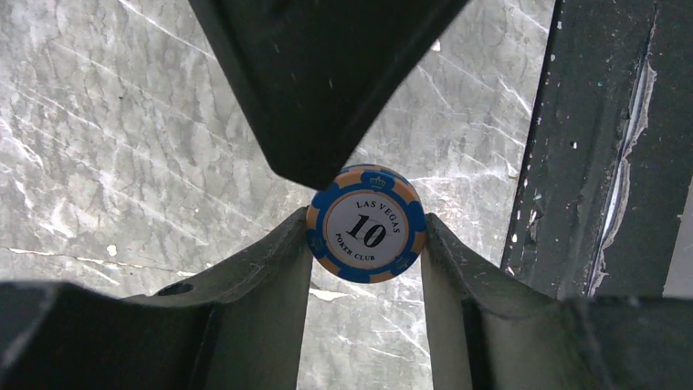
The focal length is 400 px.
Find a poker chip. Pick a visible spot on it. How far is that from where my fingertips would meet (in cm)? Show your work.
Where the fingertips would meet: pixel (369, 219), depth ≈ 14.9 cm
Poker chip: pixel (366, 237), depth ≈ 12.9 cm
Forward = object depth - fingertip depth = 12.9 - 14.9 = -2.0 cm
Right of the fingertips ≈ 0.0 cm
Down from the fingertips ≈ 0.3 cm
Distance = sqrt(forward^2 + right^2 + down^2) = sqrt((-2.0)^2 + 0.0^2 + 0.3^2) = 2.0 cm
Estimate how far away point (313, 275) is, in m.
0.26
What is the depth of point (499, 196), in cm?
26.5
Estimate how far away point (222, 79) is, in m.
0.24
